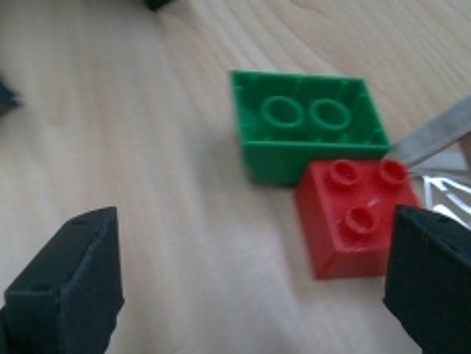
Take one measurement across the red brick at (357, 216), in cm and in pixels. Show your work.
Actual size ≈ 3.5 cm
Opposite edges: (357, 160), (357, 277)
Apparent size = 277 - 160 = 117 px
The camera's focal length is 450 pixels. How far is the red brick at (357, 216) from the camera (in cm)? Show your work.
Depth = focal length * actual size / apparent size = 450 * 3.5 / 117 = 13.5 cm
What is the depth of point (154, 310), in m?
0.12
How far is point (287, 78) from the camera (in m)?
0.14
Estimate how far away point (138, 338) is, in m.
0.12
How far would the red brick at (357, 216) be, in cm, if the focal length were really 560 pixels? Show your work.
Depth = focal length * actual size / apparent size = 560 * 3.5 / 117 = 16.8 cm
